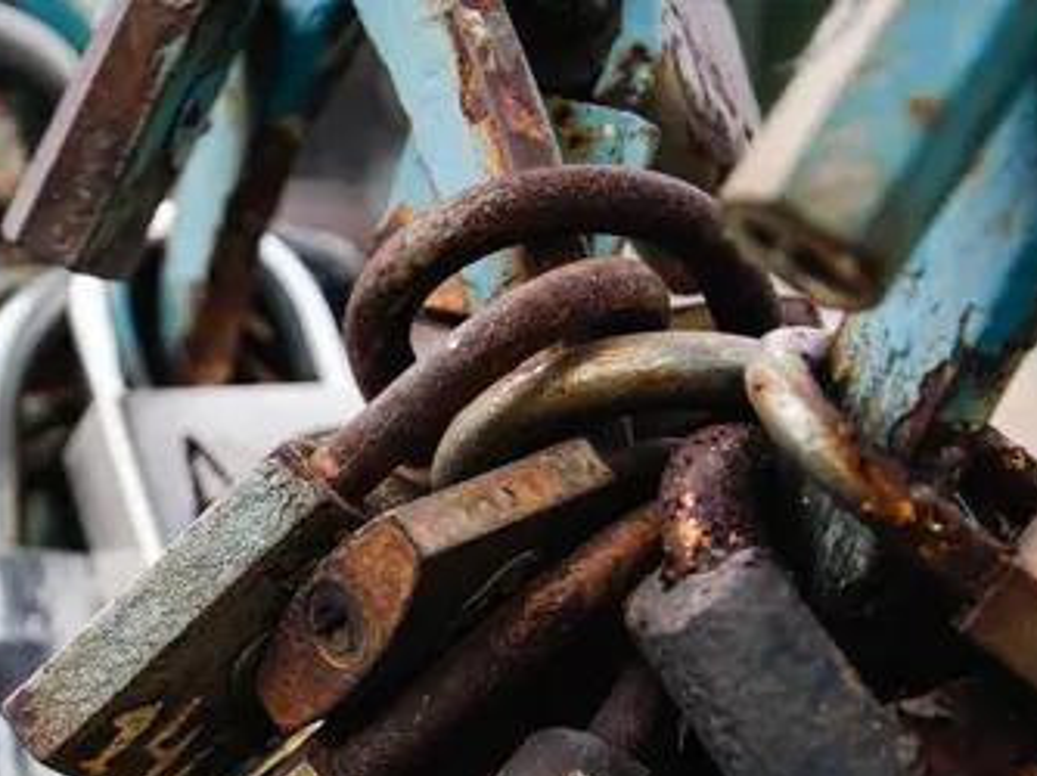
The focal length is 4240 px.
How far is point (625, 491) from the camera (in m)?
0.47
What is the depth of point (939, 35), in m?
0.39
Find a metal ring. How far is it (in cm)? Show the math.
Pixel: (594, 395)
Endpoints: (439, 442), (759, 346)
Size in the image = sqrt((759 - 439)^2 + (442 - 346)^2) = 334 px
True size ≈ 3.7 cm
Depth = focal length * true size / size in the image = 4240 * 3.7 / 334 = 47.0 cm
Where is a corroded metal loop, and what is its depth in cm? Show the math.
Pixel: (538, 221)
Endpoints: (361, 277), (721, 225)
Size in the image = sqrt((721 - 361)^2 + (277 - 225)^2) = 364 px
True size ≈ 4.0 cm
Depth = focal length * true size / size in the image = 4240 * 4.0 / 364 = 46.6 cm
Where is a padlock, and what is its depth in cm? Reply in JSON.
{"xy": [858, 768], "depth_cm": 41.9}
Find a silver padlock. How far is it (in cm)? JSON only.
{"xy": [1, 625], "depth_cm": 65.8}
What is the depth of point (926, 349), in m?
0.43
